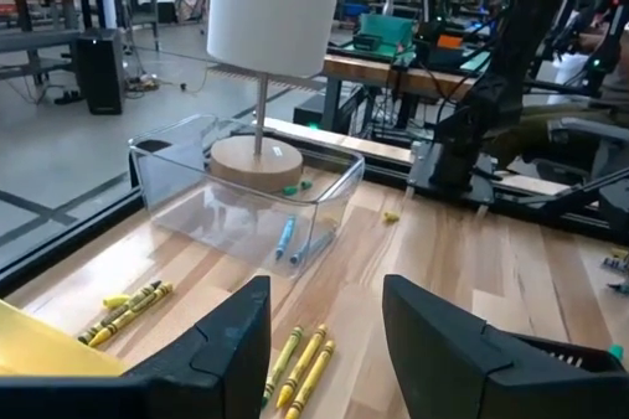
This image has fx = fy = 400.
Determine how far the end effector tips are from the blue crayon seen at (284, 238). About 11.7 inches.
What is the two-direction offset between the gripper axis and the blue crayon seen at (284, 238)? Left: 0.8 inches and down: 3.7 inches.
